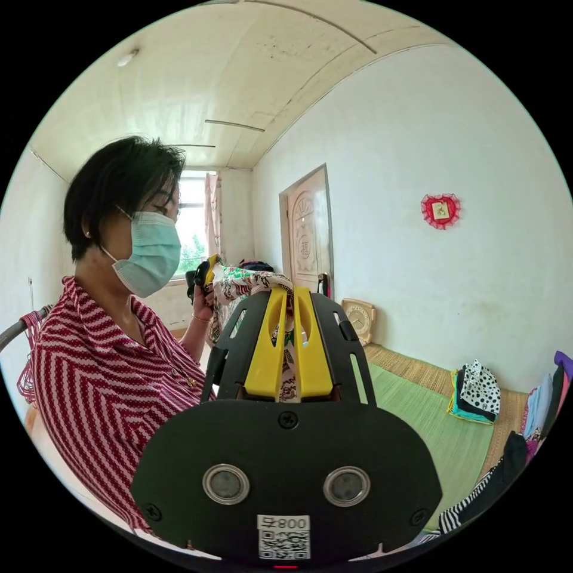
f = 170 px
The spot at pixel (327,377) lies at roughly 6.4cm from the camera.
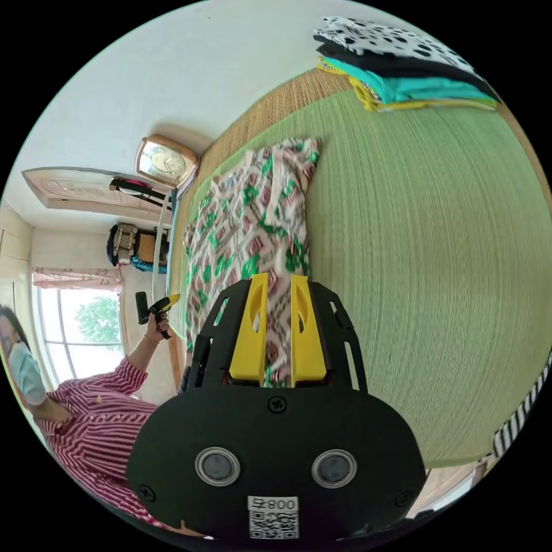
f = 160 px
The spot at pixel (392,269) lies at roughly 15.4cm from the camera.
